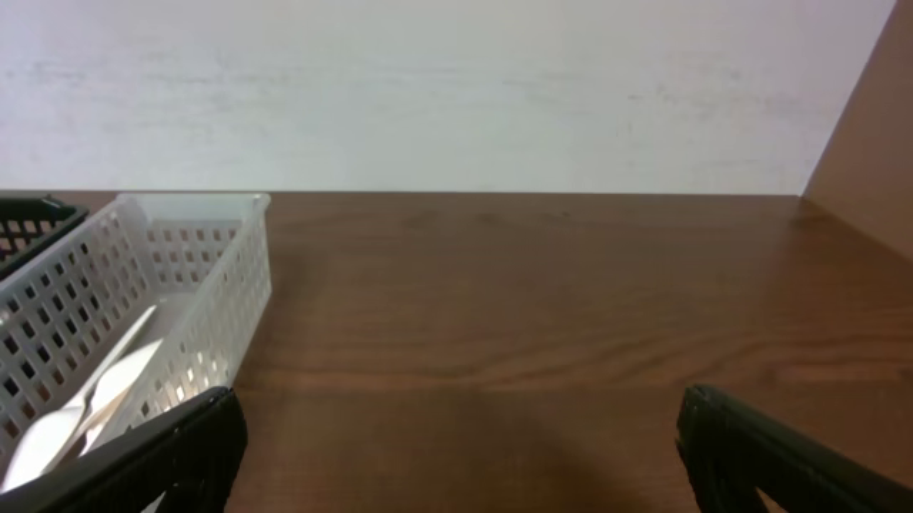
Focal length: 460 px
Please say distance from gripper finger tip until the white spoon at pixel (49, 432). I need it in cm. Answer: 29.9 centimeters
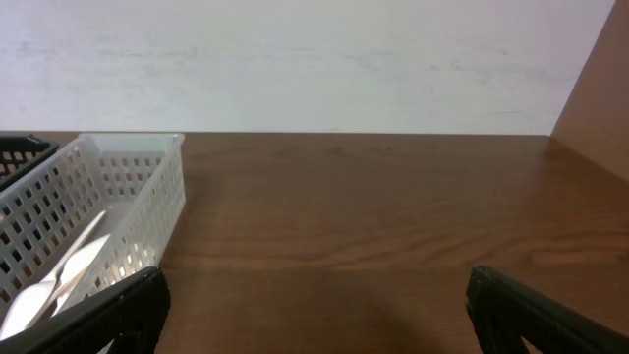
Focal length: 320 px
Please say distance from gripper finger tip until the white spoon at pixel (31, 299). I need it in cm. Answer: 29.9 centimeters
